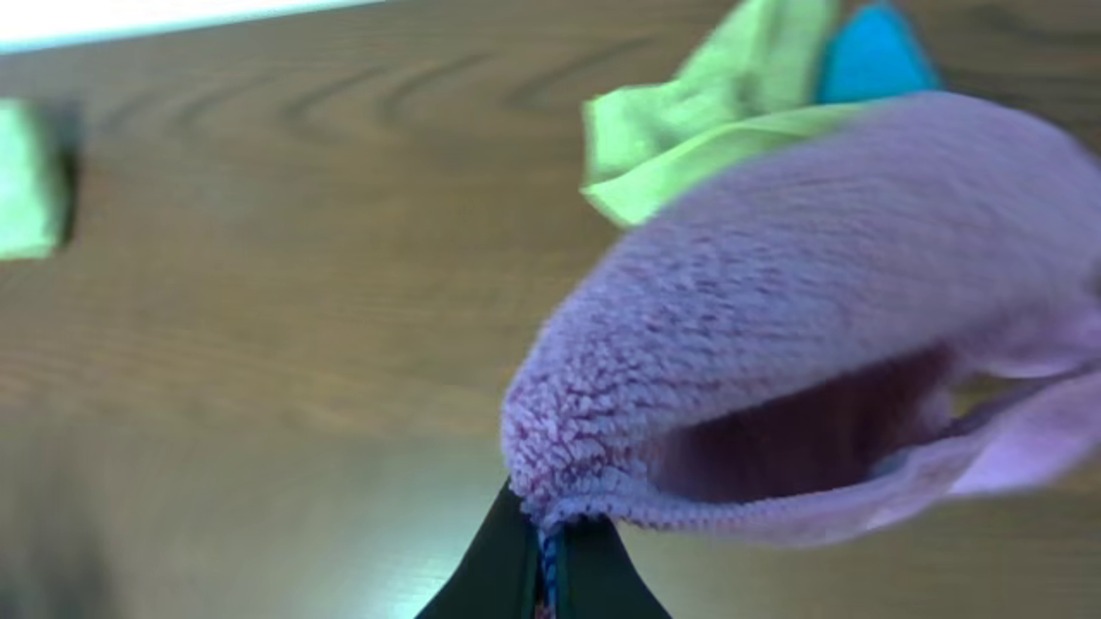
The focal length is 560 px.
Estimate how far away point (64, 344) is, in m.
0.472
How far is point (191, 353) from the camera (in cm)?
43.6
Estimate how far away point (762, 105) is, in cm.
31.2
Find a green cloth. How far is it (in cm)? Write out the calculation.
Pixel: (731, 100)
Edge pixels: (587, 163), (823, 49)
Size in pixels = √((823 − 587)² + (163 − 49)²) = 262 px
Actual size ≈ 15.3 cm
Depth = focal length × actual size / size in pixels = 560 × 15.3 / 262 = 32.7 cm
